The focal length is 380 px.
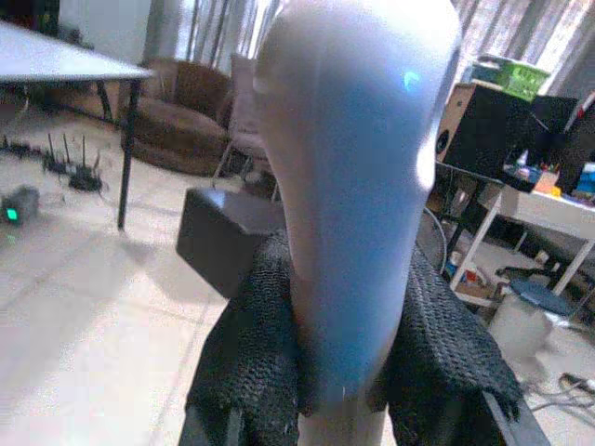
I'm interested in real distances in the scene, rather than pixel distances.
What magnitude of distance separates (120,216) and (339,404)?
61.05 inches

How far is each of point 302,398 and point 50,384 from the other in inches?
40.94

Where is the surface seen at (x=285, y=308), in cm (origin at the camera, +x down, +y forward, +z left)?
(1.4, 6.4, 0.2)

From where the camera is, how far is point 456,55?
0.060m

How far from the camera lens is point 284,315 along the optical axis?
0.063 metres

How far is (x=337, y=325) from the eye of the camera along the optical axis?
0.193ft

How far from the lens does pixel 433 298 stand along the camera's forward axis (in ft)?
0.215

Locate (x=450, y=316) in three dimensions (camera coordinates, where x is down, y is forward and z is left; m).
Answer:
(0.015, 0.063, -0.025)

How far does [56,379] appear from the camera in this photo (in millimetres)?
881

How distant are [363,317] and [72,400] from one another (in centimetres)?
102.7

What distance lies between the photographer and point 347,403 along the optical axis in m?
0.067

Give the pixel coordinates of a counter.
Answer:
(65, 66)

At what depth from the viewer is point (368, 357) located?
0.062 m

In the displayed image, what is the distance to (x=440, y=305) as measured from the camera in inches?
2.55

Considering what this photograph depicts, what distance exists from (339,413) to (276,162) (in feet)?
0.153
